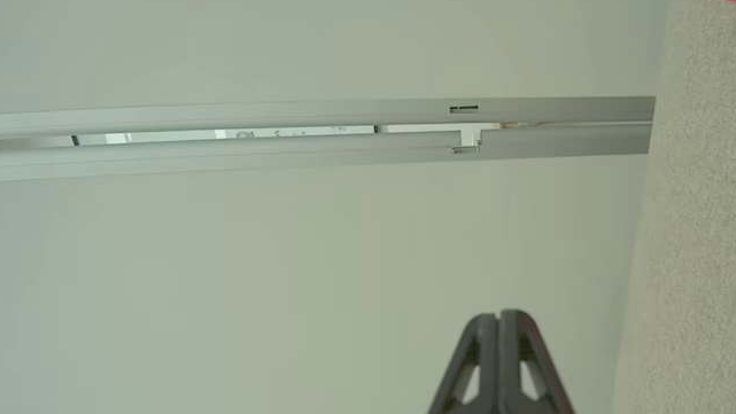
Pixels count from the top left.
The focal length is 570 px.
Give me the range from the camera to point (407, 281).
75.0cm.
Can you measure point (407, 281) to point (650, 22)?
42.4cm.
Give the depth of point (369, 192) relative to the camera.
71.8cm.
Guess how far point (342, 224) is from the lens.
73.8cm.
Tell me how far into the scene point (687, 28) sits, measured from the camera.
29.5cm.
